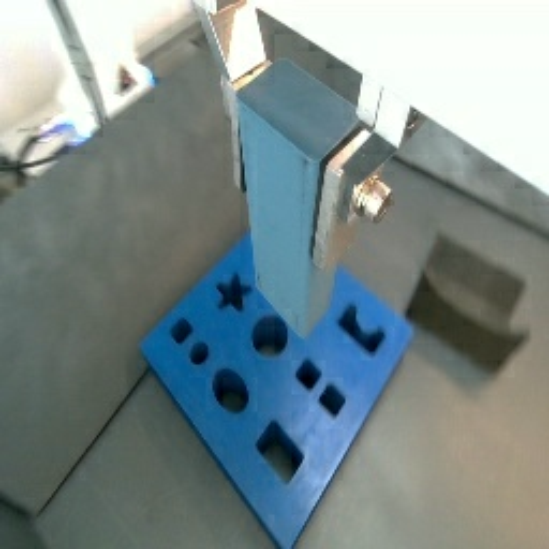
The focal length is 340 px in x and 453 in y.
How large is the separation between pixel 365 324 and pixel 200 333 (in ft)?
0.640

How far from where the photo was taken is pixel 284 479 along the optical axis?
14.23 inches

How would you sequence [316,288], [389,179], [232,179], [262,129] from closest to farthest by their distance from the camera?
[262,129] < [316,288] < [232,179] < [389,179]

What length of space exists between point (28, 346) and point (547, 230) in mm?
721

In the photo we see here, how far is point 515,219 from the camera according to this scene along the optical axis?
1.787 feet

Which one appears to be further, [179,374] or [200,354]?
[200,354]

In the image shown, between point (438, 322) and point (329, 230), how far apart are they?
366 millimetres

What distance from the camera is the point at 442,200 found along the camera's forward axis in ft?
1.873

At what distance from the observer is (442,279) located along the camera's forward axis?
486mm

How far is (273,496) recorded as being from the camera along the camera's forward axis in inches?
12.29

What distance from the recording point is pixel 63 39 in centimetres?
45.9

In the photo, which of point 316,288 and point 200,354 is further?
point 200,354

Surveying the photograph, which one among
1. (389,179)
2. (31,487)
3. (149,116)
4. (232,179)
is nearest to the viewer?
(31,487)

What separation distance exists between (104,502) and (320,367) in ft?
0.846

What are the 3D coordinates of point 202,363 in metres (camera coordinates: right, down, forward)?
(-0.073, 0.073, 0.377)

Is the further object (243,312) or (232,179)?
(232,179)

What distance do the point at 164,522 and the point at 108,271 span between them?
8.67 inches

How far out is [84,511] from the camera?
35.3cm

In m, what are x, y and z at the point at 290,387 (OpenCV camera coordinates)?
(0.024, 0.089, 0.363)

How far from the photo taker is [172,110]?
453 millimetres

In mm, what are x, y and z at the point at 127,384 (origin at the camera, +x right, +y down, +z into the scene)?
(-172, 99, 409)

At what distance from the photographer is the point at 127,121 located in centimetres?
41.6

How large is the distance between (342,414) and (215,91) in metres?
0.380
